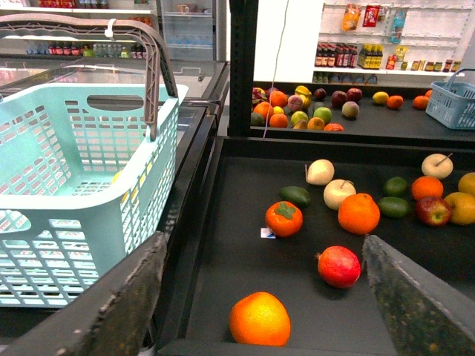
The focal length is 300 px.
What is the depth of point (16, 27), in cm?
32.1
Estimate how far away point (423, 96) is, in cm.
160.8
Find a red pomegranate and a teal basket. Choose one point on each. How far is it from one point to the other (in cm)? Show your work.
Red pomegranate: at (339, 267), depth ≈ 54.8 cm
Teal basket: at (73, 186), depth ≈ 57.0 cm
Gap in the image plane ≈ 52.9 cm
Depth gap = 57.0 − 54.8 = 2.2 cm
Total distance = √(gap in the image plane² + depth gap²) = √(52.9² + 2.2²) = 52.9 cm
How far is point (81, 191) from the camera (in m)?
0.559
